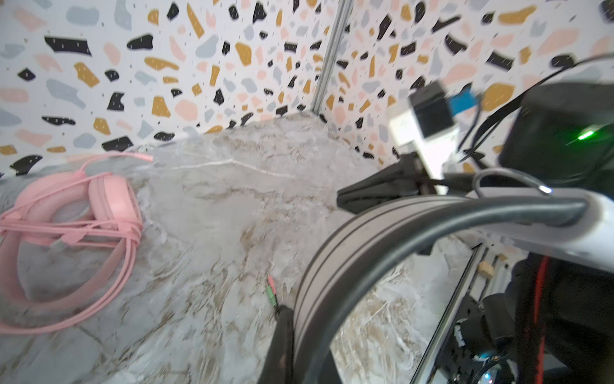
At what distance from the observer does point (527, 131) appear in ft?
0.545

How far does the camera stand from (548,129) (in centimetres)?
15.5

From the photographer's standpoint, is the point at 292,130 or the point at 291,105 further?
the point at 291,105

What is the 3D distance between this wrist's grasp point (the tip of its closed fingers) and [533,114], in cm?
21.7

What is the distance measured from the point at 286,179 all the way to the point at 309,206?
0.099 meters

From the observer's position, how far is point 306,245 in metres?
0.484

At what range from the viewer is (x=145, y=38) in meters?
0.427

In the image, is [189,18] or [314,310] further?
[189,18]

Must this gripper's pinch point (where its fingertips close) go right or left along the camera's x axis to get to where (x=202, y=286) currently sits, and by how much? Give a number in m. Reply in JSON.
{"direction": "left", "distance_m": 0.176}

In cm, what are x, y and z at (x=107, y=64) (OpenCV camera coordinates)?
(-37.5, -24.9, 41.5)

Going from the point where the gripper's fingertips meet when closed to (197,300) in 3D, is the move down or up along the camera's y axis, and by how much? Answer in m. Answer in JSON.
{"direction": "down", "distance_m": 0.104}

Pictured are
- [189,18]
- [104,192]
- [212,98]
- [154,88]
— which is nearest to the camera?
[104,192]

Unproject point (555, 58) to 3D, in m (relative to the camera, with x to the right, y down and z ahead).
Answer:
(0.523, -0.278, 0.447)

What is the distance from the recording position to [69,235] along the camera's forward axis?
309 mm

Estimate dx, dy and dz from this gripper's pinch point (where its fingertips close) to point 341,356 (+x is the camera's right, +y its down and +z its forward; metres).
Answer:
(0.068, 0.199, 0.280)

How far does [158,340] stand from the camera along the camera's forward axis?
1.057 feet

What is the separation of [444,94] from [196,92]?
1.909ft

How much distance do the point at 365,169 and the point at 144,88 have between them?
625 millimetres

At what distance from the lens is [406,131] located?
7.24 inches

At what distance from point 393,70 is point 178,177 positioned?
2.207ft

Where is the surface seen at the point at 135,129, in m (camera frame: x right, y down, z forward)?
(-0.403, -0.164, 0.519)

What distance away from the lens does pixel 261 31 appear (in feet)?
1.863

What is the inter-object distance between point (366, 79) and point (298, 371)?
0.820m

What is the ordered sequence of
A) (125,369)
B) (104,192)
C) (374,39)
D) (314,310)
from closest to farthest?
1. (314,310)
2. (125,369)
3. (104,192)
4. (374,39)

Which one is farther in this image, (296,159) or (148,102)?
(296,159)

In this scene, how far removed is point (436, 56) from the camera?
0.578 meters

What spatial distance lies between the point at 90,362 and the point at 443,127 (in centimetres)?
49.2
